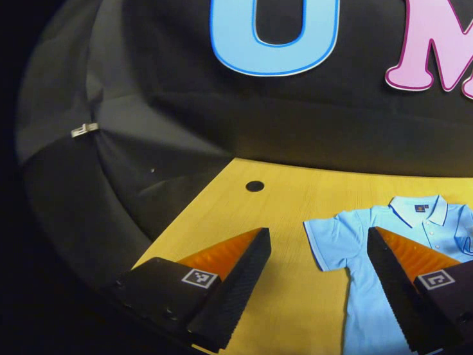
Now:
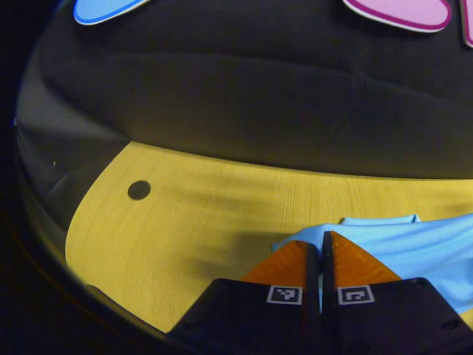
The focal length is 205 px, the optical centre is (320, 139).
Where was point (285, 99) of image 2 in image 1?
[360, 128]
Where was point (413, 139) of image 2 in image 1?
[428, 146]
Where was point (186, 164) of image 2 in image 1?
[285, 173]
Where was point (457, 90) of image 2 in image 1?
[446, 115]
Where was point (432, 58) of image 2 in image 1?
[428, 102]
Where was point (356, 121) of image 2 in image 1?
[395, 137]
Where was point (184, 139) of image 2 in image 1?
[291, 154]
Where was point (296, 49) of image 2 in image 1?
[367, 104]
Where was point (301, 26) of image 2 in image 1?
[369, 94]
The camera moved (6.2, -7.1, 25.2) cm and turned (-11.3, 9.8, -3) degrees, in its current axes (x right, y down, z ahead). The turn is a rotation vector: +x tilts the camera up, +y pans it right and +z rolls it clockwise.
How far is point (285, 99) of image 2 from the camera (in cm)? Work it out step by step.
Match in image 1: (360, 128)
Lens distortion: too large to triangulate
Depth ≈ 24.5 cm
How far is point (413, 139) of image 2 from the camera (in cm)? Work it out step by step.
Match in image 1: (428, 146)
Lens distortion: too large to triangulate
Depth ≈ 31.4 cm
